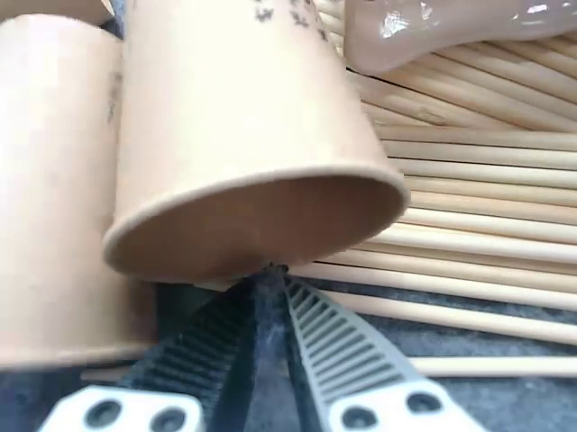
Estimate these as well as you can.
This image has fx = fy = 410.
Tell which is farther away: point (305, 136) or point (263, 417).
point (263, 417)

How far is point (35, 392) from me, looking through this camera? Report lengths in metres. Roughly is fine.
0.15 metres

the depth at the brown paper cup at (244, 135)? Report lengths in metres. Roughly is fine.
0.07 metres

Find which of point (194, 111) and point (481, 347) lies farther from the camera.
point (481, 347)

What distance is point (73, 391) from the camera at? Report lengths in metres. Roughly is fine.
0.15 metres

I want to know how far point (402, 384) is from the camera. Report lengths in metres. Roughly is fine.
0.08 metres

Judging from the image, how far is point (402, 384) from the brown paper cup at (244, 135)? Report lengths in metres. Roughly is fine.
0.05 metres

How much is the distance from point (73, 391) to point (481, 347)? Report lengths in metres. Roughly is fine.
0.14 metres

